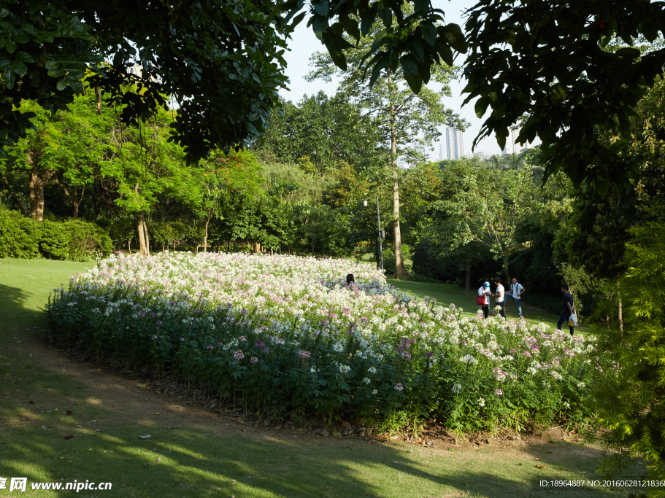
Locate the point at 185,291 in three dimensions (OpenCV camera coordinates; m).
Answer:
(-3.52, 1.01, 11.15)

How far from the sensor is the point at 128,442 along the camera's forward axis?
15.7 ft

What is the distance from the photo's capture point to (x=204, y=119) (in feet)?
21.0

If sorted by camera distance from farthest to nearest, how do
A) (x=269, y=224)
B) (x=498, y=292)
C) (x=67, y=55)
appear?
(x=269, y=224)
(x=498, y=292)
(x=67, y=55)

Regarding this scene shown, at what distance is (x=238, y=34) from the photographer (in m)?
5.38

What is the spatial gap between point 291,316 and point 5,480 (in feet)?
20.6

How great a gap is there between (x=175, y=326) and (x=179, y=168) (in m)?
15.8

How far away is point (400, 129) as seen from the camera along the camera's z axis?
34.2 meters

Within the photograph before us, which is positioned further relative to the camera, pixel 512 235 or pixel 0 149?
pixel 512 235

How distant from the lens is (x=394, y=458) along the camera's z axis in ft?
17.1

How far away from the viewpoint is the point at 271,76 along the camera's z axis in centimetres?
596

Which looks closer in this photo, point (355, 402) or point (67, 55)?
point (67, 55)

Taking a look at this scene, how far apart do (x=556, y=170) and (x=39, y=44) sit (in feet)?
13.3

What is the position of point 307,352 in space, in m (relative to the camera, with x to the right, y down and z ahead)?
(-0.34, 1.42, 6.39)

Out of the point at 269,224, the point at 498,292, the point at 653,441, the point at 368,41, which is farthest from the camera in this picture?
the point at 269,224

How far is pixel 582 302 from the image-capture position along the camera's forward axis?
19305mm

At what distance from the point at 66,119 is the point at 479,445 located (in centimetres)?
2081

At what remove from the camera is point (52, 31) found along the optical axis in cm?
365

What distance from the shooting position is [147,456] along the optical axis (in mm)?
4461

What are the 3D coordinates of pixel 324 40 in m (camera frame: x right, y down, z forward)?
(-0.04, -1.06, 2.38)

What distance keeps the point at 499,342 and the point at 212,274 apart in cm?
884

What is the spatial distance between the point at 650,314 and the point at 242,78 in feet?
15.8
